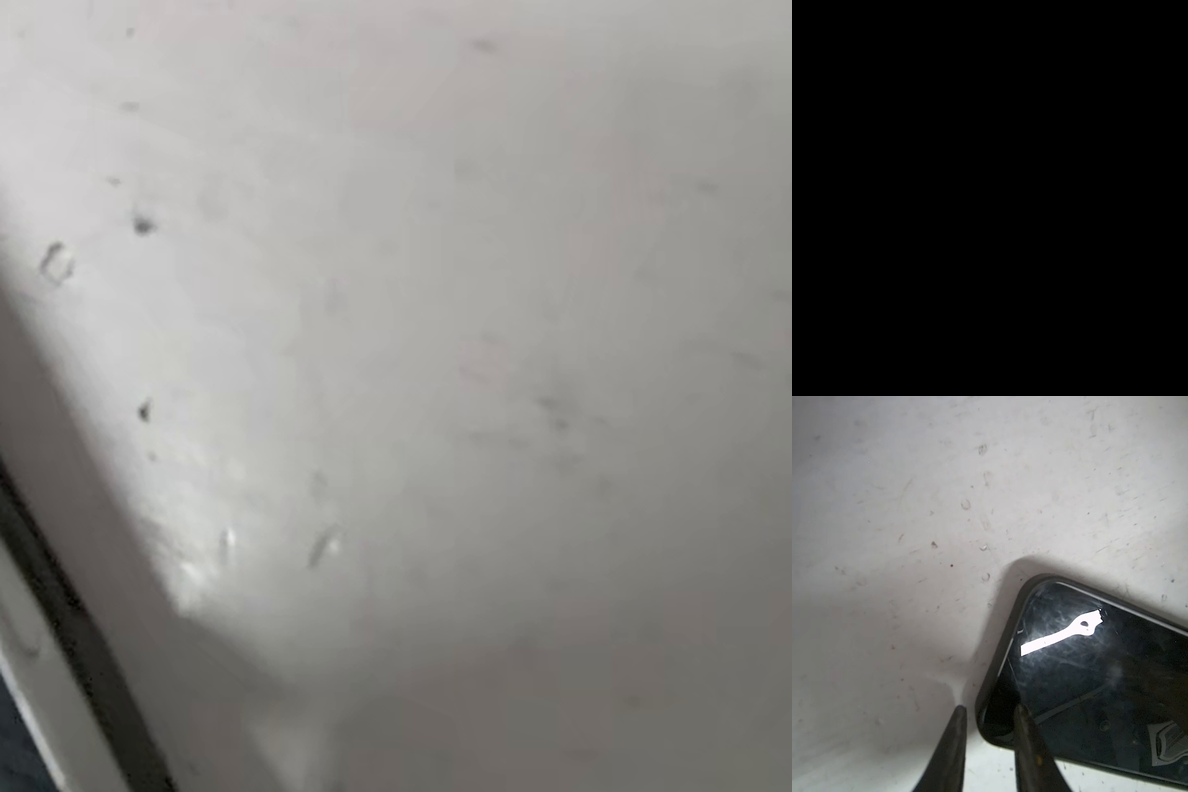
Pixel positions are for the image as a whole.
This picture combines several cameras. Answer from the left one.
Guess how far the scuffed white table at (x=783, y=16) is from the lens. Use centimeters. Maybe 8.9 centimeters.
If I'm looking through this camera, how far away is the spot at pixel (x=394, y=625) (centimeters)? I'd say 10.3 centimeters.
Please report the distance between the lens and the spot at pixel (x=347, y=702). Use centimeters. The camera is 10.5 centimeters from the spot at pixel (x=347, y=702).
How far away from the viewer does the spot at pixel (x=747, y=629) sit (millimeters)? The depth is 100 millimeters.
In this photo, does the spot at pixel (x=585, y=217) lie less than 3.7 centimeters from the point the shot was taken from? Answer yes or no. no
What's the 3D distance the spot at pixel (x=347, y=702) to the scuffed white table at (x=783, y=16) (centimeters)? Approximately 6.4 centimeters.
